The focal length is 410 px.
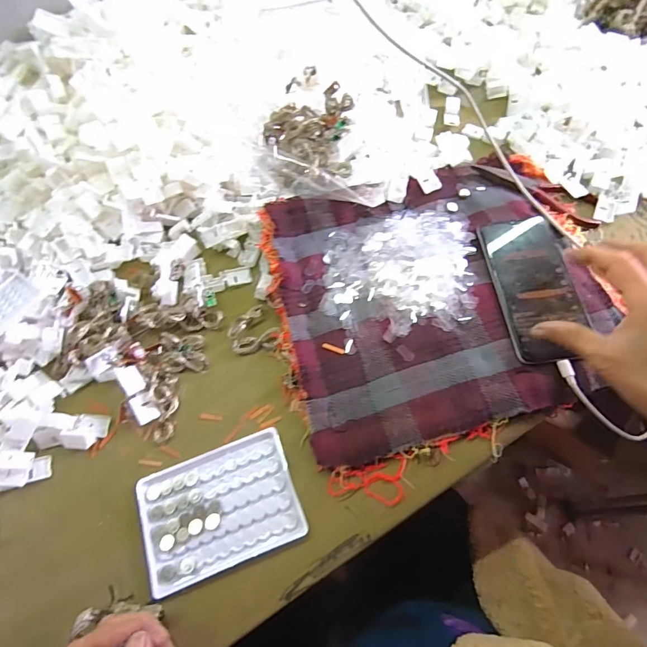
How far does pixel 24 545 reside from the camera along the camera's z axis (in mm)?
352

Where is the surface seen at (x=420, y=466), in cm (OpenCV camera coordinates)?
(8.5, 12.4, 35.5)

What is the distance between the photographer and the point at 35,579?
34.1 cm

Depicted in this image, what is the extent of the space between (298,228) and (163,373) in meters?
0.205

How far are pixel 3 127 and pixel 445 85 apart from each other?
55.5 centimetres

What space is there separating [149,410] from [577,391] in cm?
39.1

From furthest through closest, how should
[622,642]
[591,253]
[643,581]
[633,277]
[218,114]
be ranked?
[643,581], [218,114], [622,642], [591,253], [633,277]

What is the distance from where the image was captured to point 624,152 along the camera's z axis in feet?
1.629

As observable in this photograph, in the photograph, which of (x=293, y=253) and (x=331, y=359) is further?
(x=293, y=253)

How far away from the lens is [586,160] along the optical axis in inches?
19.32

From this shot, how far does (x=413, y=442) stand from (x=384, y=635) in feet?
0.624

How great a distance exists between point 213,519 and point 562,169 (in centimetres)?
53.5

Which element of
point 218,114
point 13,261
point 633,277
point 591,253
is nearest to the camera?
point 633,277

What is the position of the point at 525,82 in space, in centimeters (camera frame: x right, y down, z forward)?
(27.4, -32.7, 55.6)

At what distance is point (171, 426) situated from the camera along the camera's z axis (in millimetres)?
385

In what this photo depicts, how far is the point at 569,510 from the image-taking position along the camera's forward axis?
0.998m

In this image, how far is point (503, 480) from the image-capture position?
103.6 centimetres

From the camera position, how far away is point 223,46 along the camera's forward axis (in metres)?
0.524

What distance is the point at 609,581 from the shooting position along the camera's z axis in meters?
0.947

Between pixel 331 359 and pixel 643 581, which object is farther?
pixel 643 581

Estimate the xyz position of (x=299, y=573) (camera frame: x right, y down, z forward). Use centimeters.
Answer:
(-1.9, 20.0, 32.7)

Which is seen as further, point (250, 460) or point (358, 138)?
point (358, 138)

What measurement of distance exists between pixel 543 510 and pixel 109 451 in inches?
40.28
